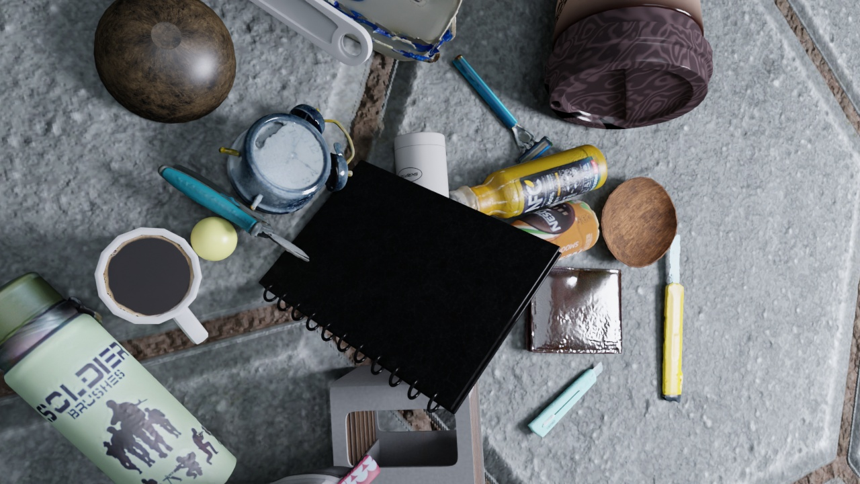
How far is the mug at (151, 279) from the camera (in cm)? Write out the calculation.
Edges: (103, 250), (207, 337)
Physical size parallel to the image plane: about 11.4 cm
Apparent size = sqrt((207 - 103)^2 + (337 - 250)^2) = 136 px
Focal length: about 620 px
Depth = focal length * physical size / apparent size = 620 * 11.4 / 136 = 52.0 cm
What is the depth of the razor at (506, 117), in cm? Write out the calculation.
Edges: (452, 61), (547, 152)
Physical size parallel to the image plane: about 14.7 cm
Apparent size = sqrt((547 - 452)^2 + (152 - 61)^2) = 132 px
Depth = focal length * physical size / apparent size = 620 * 14.7 / 132 = 69.0 cm
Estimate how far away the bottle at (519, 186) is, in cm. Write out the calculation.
Edges: (451, 199), (603, 153)
Physical size parallel to the image plane: about 17.2 cm
Apparent size = sqrt((603 - 451)^2 + (199 - 153)^2) = 159 px
Depth = focal length * physical size / apparent size = 620 * 17.2 / 159 = 67.1 cm
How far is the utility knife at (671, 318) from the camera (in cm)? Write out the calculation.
Edges: (675, 235), (672, 400)
Physical size parallel to the image plane: about 20.3 cm
Apparent size = sqrt((675 - 672)^2 + (400 - 235)^2) = 165 px
Depth = focal length * physical size / apparent size = 620 * 20.3 / 165 = 76.3 cm
